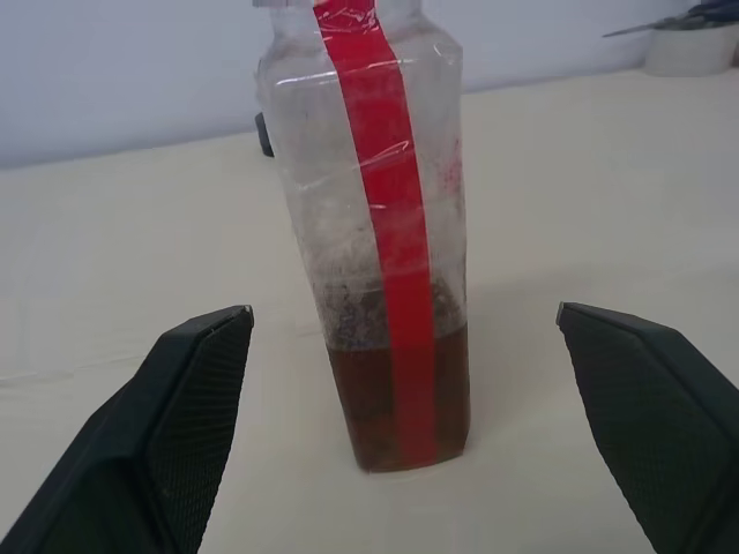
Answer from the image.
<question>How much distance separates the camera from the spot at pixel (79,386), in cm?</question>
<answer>21.5 cm</answer>
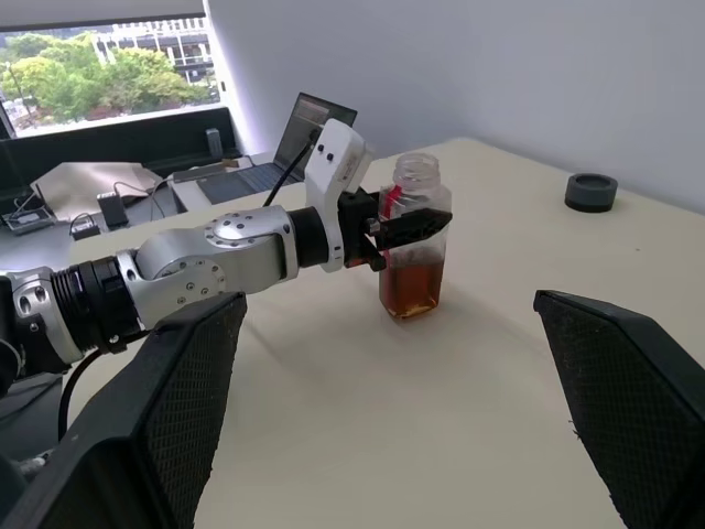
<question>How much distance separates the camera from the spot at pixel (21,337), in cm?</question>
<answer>26.4 cm</answer>
